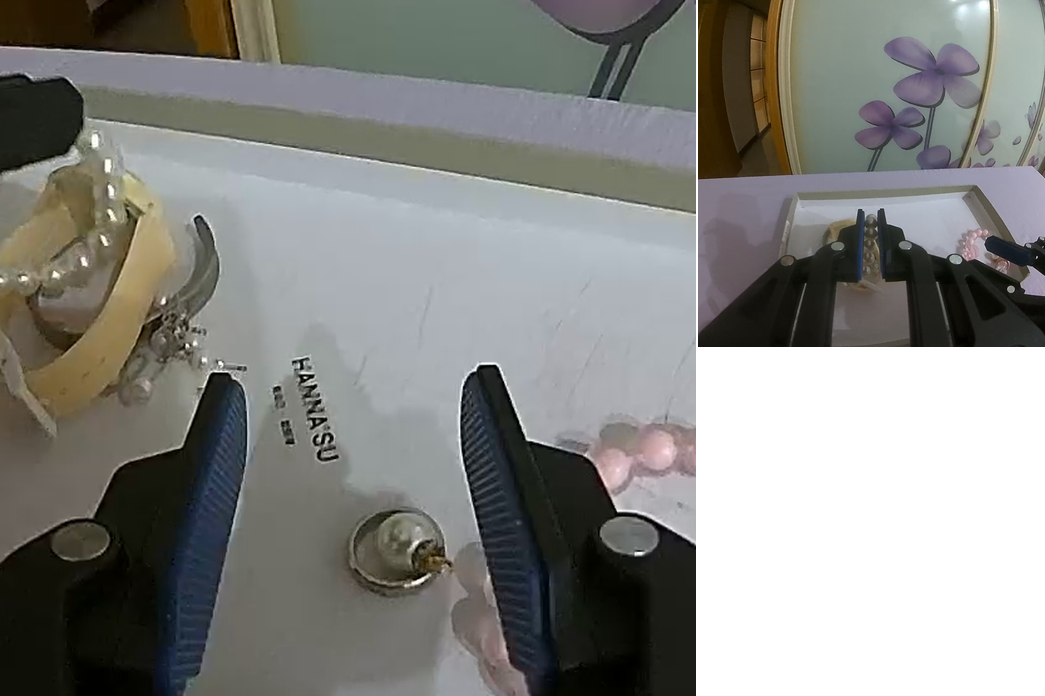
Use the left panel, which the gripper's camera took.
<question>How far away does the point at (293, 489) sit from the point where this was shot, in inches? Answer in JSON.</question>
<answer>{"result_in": 7}</answer>
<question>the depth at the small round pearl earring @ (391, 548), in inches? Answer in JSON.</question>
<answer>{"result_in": 7}</answer>
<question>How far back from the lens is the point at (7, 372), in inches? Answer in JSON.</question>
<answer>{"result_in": 7}</answer>
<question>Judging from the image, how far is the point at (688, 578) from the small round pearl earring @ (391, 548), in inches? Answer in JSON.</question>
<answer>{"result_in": 4}</answer>
